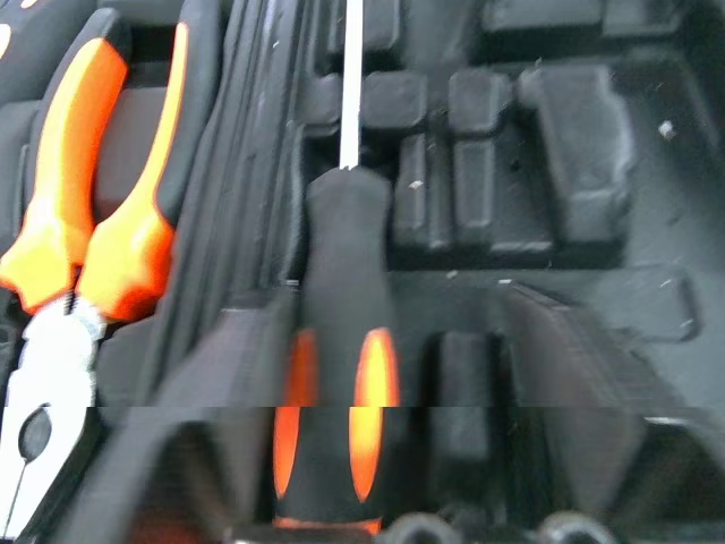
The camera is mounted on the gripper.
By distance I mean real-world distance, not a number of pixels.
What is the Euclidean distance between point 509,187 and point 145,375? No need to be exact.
roughly 10 centimeters
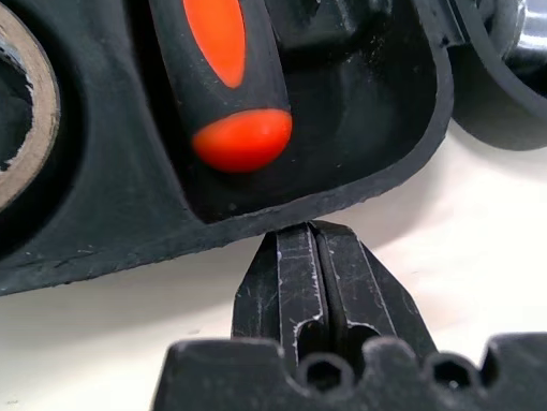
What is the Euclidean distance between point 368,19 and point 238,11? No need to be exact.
roughly 4 centimeters
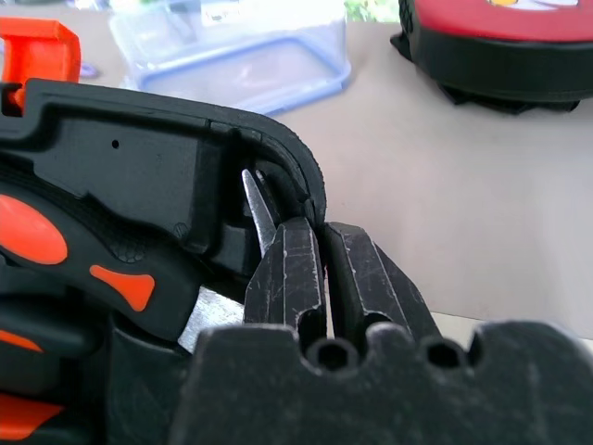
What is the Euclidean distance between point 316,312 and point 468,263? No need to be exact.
roughly 17 centimeters
